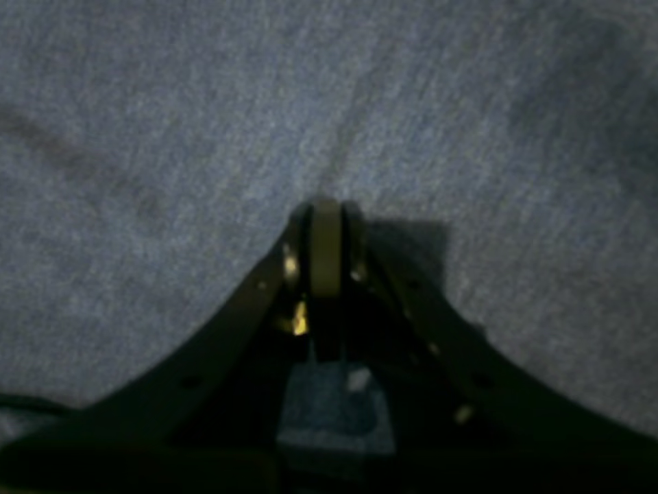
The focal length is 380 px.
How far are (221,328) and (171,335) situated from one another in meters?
0.081

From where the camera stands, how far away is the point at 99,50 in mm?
135

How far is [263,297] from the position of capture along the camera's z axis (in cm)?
7.9

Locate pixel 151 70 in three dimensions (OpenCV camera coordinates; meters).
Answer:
(-0.060, -0.060, 0.131)

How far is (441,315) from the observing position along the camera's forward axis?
0.233 feet

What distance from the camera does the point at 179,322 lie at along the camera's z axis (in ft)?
0.458

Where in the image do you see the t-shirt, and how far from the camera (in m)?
(125, 136), 0.137 m

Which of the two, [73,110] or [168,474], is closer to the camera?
[168,474]

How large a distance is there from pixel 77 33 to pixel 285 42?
7.7cm

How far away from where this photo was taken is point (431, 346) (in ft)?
0.206

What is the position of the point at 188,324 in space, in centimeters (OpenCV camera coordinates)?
(-5.0, 2.8, 13.9)

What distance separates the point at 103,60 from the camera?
0.444 ft

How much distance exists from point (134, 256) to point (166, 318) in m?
0.025

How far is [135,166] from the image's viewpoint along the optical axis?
137mm

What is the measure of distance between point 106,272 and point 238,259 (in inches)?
1.97

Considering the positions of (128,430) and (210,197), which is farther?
(210,197)

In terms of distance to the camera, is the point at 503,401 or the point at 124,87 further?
the point at 124,87

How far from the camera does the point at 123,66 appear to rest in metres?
0.134
